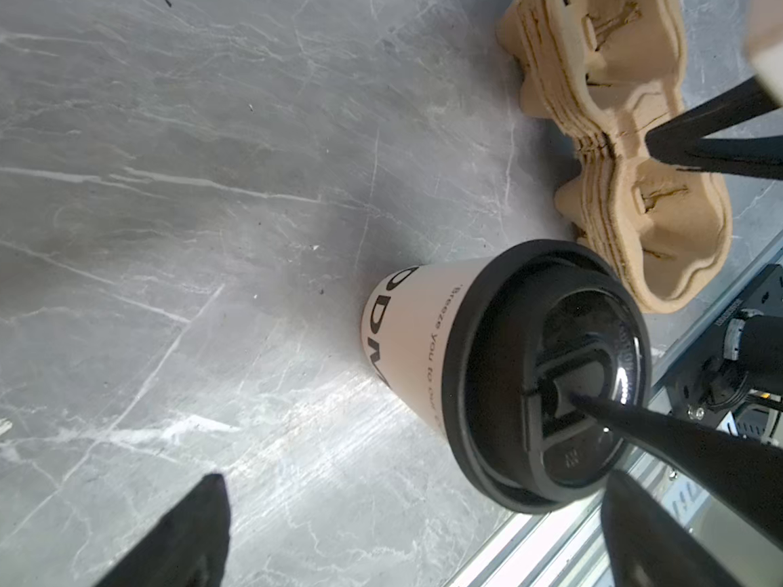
To be level with the cup at (518, 329), the gripper must still advance 52 mm.
Relative to the end effector, the cup at (518, 329) falls on the right.
Seen from the wrist camera, the cup at (518, 329) sits off the gripper axis vertically, at 1 mm up.
